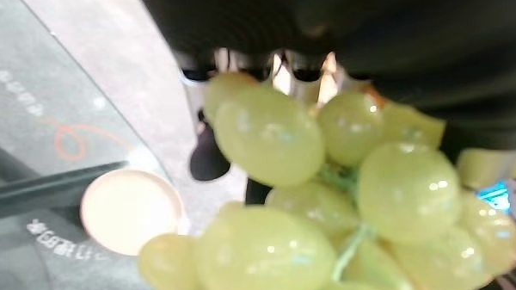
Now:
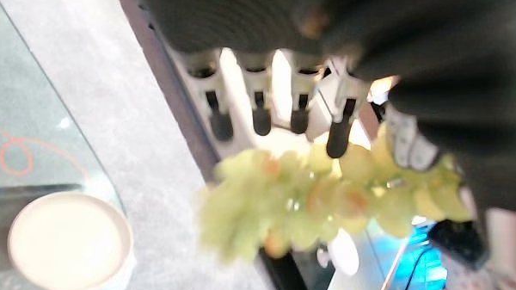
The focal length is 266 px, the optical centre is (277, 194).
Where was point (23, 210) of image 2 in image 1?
[88, 189]
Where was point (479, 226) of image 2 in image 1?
moved
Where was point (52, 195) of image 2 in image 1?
[109, 174]
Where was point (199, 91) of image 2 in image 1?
moved
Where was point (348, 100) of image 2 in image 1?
moved
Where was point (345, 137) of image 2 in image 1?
moved
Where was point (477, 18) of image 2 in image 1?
on the gripper
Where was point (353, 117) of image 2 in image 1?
moved
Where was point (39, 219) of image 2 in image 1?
[101, 195]
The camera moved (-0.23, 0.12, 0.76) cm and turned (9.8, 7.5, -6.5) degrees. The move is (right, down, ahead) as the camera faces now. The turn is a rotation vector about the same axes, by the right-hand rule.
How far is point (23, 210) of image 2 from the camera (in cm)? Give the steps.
Match in image 1: (88, 189)
Lens distortion: small
Without the rotation = (88, 189) rotated by (-9.8, -7.5, 6.5) degrees = (28, 211)
Disparity in x = 28 - 23 = 5 px, too small to triangulate
Depth ~ 45.7 cm
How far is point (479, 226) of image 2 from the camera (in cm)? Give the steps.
Match in image 1: it moved, so can't triangulate
Depth ~ 11.6 cm
